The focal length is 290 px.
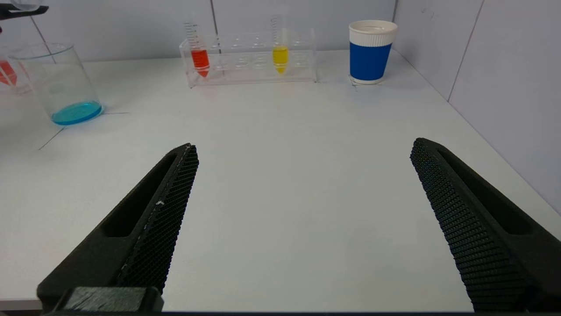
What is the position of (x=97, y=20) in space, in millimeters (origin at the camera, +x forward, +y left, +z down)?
(623, 408, -311)

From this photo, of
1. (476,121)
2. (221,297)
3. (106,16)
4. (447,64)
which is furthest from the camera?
(106,16)

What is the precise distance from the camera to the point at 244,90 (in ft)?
1.662

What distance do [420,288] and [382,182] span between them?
0.118 metres

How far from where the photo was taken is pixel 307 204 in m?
0.289

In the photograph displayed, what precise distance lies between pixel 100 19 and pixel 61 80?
30.8 centimetres

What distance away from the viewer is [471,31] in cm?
38.2

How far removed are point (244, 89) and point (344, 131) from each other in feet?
0.687

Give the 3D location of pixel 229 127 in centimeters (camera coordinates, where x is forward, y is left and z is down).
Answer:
(41.0, 7.6, -4.9)

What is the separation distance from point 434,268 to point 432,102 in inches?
11.86

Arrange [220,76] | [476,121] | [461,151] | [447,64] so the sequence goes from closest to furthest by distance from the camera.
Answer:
[461,151] < [476,121] < [447,64] < [220,76]

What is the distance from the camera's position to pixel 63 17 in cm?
61.9

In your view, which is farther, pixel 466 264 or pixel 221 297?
pixel 221 297

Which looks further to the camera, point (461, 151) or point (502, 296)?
point (461, 151)

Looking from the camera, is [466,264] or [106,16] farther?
[106,16]

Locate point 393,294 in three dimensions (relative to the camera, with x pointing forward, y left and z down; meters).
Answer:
(0.213, -0.083, 0.099)

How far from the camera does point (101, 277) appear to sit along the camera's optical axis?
0.066m

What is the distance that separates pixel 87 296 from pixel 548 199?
372 millimetres

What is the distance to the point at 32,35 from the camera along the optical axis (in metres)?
0.641

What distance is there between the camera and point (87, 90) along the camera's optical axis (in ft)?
1.443

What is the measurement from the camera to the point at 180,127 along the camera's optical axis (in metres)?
0.419

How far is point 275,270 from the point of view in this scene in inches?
9.20

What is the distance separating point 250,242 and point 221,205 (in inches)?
2.26
